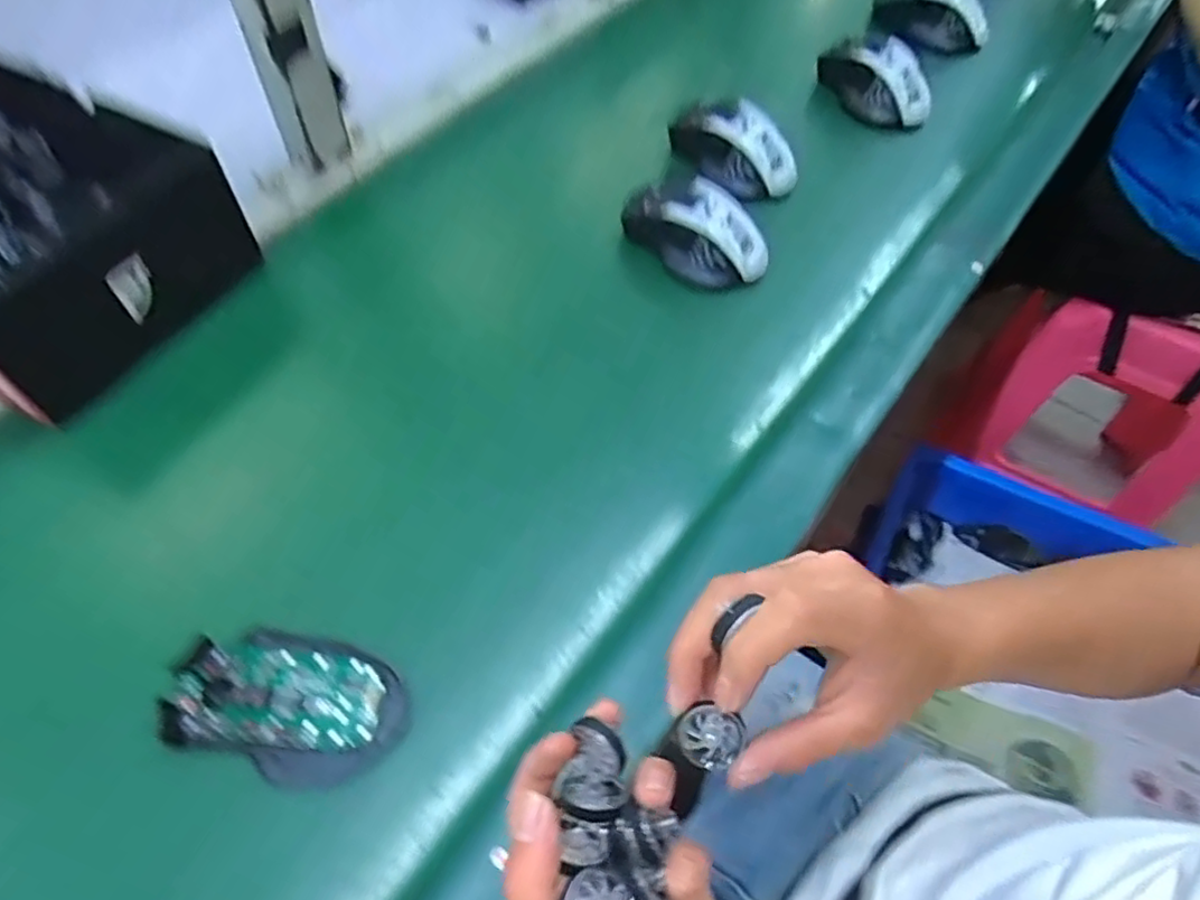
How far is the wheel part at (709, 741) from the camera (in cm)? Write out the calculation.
Opposite edges: (674, 737), (745, 737)
Actual size ≈ 2.8 cm
Size in the image = 745 - 674 = 71 px
Focal length ≈ 710 px
Depth = focal length * actual size / size in the image = 710 * 2.8 / 71 = 28.0 cm
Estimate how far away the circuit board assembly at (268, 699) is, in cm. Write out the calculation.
Opposite edges: (174, 663), (397, 744)
Actual size ≈ 12.0 cm
Size in the image = sqrt((397 - 174)^2 + (744 - 663)^2) = 237 px
Depth = focal length * actual size / size in the image = 710 * 12.0 / 237 = 35.9 cm
